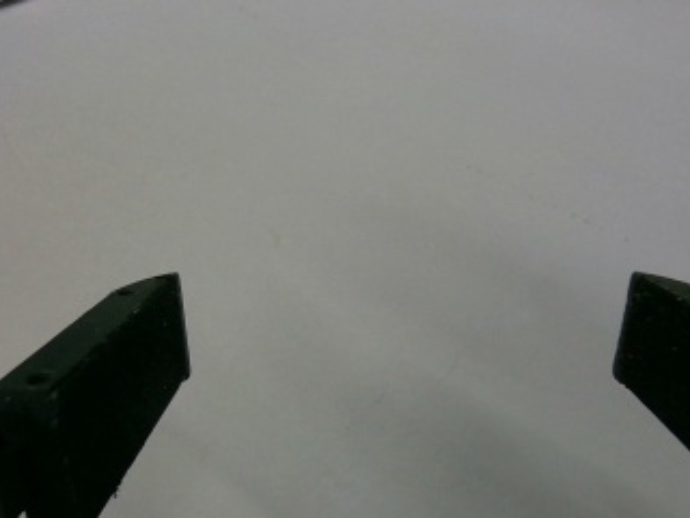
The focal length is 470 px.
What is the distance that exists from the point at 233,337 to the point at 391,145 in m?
0.11

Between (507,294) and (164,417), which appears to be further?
(507,294)

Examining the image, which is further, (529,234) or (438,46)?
(438,46)

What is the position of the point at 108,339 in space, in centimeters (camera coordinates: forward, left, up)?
(6.8, 3.4, -1.2)

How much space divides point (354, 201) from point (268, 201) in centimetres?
3.5

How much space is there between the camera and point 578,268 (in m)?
0.17

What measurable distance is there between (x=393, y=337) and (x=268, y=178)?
9.1 cm

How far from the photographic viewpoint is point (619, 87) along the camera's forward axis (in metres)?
0.23

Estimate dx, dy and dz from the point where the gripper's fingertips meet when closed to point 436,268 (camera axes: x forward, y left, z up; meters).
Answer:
(0.055, -0.021, 0.003)

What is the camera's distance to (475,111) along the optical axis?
0.735 ft

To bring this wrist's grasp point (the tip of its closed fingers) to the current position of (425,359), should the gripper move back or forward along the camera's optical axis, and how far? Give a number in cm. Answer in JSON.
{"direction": "forward", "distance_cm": 3.4}

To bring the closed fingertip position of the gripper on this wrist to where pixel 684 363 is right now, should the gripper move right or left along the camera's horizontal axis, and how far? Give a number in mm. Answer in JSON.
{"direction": "right", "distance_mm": 45}

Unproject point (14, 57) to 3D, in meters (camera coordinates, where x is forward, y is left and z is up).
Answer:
(0.272, 0.190, 0.116)

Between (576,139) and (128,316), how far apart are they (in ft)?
0.67

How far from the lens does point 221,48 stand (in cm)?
27.1

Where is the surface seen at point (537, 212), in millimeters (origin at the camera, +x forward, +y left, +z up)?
(182, -76, 18)

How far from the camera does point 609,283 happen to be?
160mm

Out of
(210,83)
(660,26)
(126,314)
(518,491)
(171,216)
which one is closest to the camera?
(126,314)

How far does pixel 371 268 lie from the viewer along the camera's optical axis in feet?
0.55

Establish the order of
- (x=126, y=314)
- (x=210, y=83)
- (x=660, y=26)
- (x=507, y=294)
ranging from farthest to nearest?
(x=660, y=26) → (x=210, y=83) → (x=507, y=294) → (x=126, y=314)

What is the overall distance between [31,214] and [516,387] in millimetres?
194

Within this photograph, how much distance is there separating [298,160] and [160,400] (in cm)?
14.1

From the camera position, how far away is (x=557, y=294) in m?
0.16

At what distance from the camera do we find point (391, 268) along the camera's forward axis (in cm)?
16.8

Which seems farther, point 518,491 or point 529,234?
point 529,234

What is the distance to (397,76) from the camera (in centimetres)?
24.5

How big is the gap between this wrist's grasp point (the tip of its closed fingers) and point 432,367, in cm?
4.5
